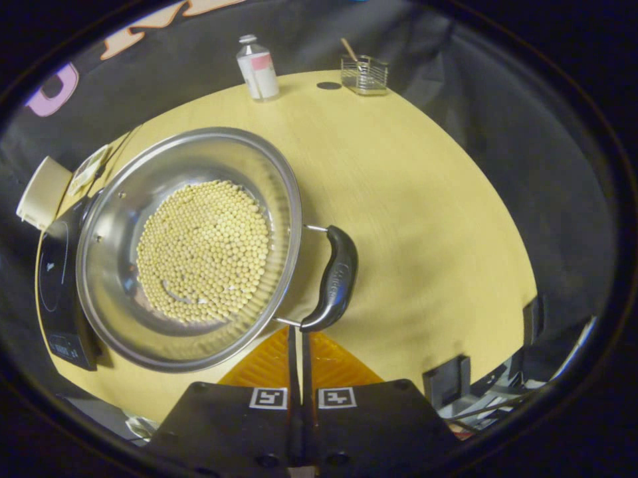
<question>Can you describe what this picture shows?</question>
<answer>A wide-angle view of a light wooden table with a large metal pan of pale round beans, an induction cooker, a bottle and a small wire basket, with a gripper at the bottom edge.</answer>
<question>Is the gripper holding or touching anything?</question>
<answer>It doesn't appear to be holding anything</answer>
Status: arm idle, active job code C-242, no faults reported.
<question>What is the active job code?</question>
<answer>C-242</answer>
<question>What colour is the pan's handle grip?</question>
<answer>Black</answer>
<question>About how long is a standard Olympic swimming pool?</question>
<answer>50 metres</answer>
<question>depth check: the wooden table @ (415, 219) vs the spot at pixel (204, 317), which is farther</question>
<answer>wooden table @ (415, 219)</answer>
